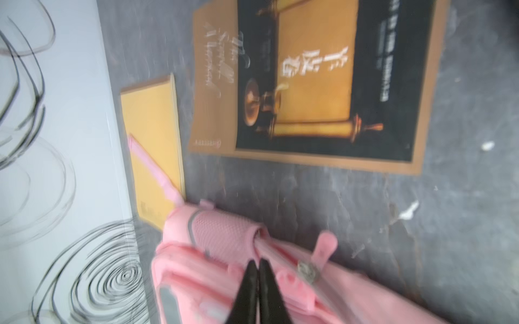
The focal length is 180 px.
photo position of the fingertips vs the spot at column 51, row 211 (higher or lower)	lower
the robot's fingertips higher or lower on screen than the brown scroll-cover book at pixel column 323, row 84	lower
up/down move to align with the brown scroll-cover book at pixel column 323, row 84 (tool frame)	0.077 metres up
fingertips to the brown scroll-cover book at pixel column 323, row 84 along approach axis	0.083 metres
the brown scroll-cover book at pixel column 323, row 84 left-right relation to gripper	right
